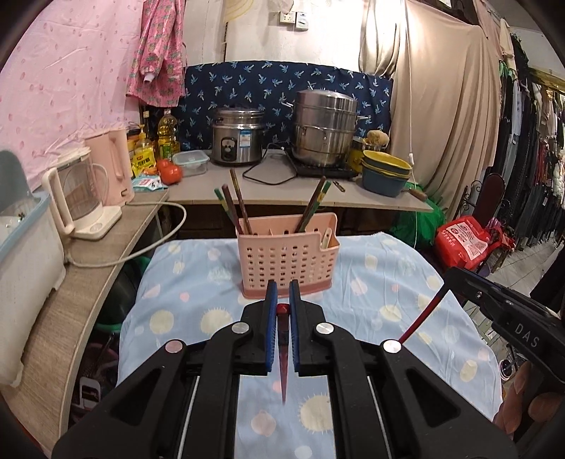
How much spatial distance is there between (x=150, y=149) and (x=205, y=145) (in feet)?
1.555

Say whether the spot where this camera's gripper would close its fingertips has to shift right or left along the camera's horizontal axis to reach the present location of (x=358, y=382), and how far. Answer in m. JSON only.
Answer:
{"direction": "right", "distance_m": 0.021}

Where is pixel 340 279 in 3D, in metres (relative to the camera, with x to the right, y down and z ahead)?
(0.127, 0.112, 0.463)

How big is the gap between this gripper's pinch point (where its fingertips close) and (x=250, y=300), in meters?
0.303

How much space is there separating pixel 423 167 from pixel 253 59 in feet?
3.935

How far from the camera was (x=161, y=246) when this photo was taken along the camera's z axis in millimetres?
497

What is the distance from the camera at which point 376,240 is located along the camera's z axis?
609mm

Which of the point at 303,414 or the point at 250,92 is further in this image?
the point at 250,92

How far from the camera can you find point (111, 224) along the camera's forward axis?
1.447 feet

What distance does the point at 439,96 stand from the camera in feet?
2.685

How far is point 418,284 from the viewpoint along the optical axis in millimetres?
443

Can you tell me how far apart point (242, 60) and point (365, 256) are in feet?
3.914

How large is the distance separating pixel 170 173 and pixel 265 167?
423 mm

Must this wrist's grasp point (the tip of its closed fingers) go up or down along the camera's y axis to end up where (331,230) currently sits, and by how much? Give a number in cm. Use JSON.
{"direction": "up", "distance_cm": 3.2}

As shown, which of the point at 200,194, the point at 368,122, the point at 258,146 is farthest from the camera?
the point at 368,122

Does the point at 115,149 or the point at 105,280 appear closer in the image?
the point at 105,280

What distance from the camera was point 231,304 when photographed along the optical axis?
1.277 feet

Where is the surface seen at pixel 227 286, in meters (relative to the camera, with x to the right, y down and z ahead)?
(-0.114, 0.119, 0.428)

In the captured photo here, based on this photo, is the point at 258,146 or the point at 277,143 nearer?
the point at 258,146

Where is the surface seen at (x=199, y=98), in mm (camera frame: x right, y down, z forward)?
(-452, -710, 963)

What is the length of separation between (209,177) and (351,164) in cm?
69.5

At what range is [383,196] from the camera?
32.66 inches

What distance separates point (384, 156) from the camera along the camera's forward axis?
911 mm

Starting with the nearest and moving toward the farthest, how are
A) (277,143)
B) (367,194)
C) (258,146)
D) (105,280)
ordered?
(105,280) < (367,194) < (258,146) < (277,143)

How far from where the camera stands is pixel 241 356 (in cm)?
6.4

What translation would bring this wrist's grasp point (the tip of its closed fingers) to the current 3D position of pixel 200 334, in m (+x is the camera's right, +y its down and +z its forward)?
(-0.143, 0.147, 0.194)

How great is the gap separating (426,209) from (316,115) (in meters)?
0.607
